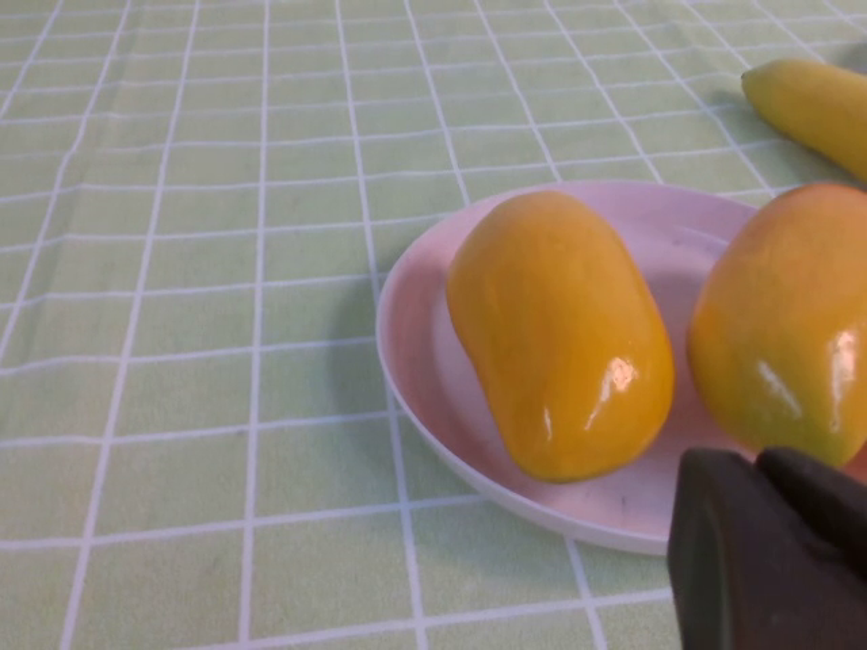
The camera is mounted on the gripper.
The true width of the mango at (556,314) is 6.0 centimeters.
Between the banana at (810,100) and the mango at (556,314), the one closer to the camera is the mango.
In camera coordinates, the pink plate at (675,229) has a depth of 35.7 centimeters.
